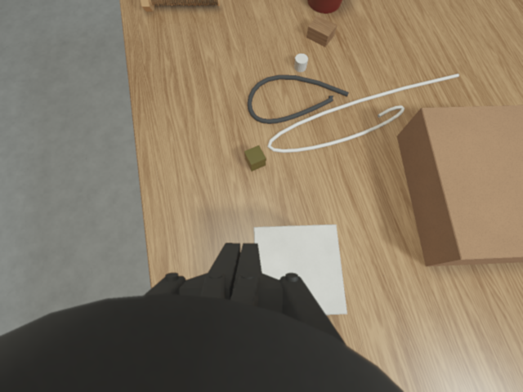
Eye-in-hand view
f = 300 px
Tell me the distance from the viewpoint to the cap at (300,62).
about 40.9 centimetres
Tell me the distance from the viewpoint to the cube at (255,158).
about 35.6 centimetres
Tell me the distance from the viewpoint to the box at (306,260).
about 26.3 centimetres
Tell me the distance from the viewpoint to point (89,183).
about 134.9 centimetres
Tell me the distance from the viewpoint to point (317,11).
about 46.3 centimetres
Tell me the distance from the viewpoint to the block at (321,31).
about 42.5 centimetres
